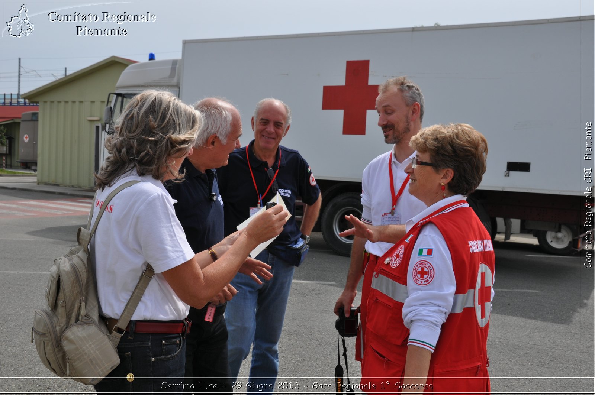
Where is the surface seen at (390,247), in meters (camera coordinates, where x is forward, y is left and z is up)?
(2.55, -0.49, -0.26)

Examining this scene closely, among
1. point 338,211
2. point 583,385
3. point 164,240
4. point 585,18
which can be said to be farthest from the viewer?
point 338,211

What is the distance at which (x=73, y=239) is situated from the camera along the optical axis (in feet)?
27.5

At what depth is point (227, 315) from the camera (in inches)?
113

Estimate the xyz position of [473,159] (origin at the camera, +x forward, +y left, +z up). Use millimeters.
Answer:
(1794, -652, 140)

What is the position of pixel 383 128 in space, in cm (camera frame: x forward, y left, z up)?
(277, -49, 39)

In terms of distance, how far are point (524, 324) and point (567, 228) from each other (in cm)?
404

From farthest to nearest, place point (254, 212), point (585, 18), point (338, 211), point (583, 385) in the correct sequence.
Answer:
point (338, 211), point (585, 18), point (583, 385), point (254, 212)

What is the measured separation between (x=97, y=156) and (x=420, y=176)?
12.9m

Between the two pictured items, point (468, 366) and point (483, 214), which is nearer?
point (468, 366)

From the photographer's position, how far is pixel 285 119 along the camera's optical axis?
319cm

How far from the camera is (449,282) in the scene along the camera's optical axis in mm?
1609

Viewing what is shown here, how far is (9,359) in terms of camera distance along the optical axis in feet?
11.9

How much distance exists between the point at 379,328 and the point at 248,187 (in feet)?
5.01

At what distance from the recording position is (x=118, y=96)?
1003 centimetres

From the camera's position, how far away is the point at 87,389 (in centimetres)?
325

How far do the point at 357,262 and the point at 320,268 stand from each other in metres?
4.48

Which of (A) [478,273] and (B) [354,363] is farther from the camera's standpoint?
(B) [354,363]

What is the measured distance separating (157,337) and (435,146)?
120cm

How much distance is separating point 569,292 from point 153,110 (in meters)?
6.49

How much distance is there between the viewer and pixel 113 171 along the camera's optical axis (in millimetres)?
1674

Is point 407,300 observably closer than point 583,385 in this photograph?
Yes

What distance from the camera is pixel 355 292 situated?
2.79 meters
